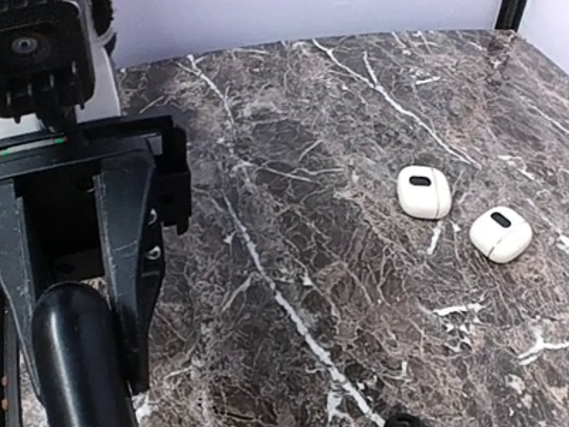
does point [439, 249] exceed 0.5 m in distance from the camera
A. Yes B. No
B
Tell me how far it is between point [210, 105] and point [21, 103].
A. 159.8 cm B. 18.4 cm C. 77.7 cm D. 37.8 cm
D
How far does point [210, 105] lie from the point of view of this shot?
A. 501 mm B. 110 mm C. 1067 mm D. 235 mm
A
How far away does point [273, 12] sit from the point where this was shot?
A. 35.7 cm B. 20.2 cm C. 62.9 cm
C
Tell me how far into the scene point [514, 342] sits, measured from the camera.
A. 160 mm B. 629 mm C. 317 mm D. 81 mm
C
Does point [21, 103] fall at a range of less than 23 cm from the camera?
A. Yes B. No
A
